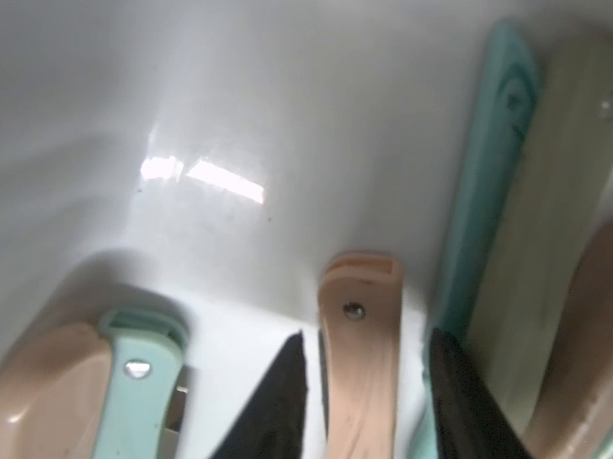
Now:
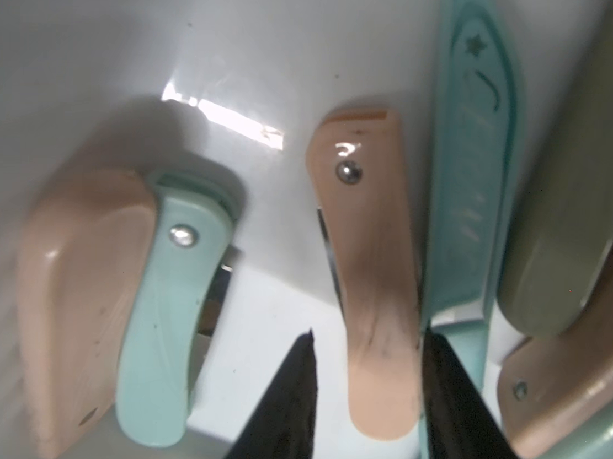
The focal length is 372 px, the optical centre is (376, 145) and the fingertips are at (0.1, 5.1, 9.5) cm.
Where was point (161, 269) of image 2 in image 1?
[120, 400]
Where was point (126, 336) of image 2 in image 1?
out of view
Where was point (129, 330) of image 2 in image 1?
out of view
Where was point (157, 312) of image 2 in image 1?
[119, 439]
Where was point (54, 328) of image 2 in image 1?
out of view
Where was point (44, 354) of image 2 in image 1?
out of view
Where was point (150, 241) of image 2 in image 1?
[107, 379]
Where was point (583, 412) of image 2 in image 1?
out of view
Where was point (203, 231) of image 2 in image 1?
[156, 362]
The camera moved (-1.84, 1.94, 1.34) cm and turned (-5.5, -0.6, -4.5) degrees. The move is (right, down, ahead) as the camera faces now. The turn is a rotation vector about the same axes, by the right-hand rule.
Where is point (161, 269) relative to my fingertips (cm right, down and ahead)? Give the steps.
Same point in image 1: (120, 400)
Lens distortion: small, but non-square pixels can throw off triangulation
Depth ≈ 8.8 cm
Right of the camera ≈ -5.1 cm
Down from the camera ≈ 2.7 cm
Offset = (right, down, depth) − fingertips = (-5.1, 2.7, 8.8) − (0.1, 5.1, 9.5) = (-5.2, -2.4, -0.7) cm
If I closed now, would that point be between the fingertips? no
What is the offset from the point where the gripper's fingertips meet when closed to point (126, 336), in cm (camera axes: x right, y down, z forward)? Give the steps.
Same point in image 1: out of view, so can't triangulate
Depth ≈ 9.7 cm
Right of the camera ≈ -6.5 cm
Down from the camera ≈ 4.6 cm
Offset = (right, down, depth) − fingertips = (-6.5, 4.6, 9.7) − (0.1, 5.1, 9.5) = (-6.6, -0.5, 0.2) cm
If I closed now, would that point be between the fingertips? no
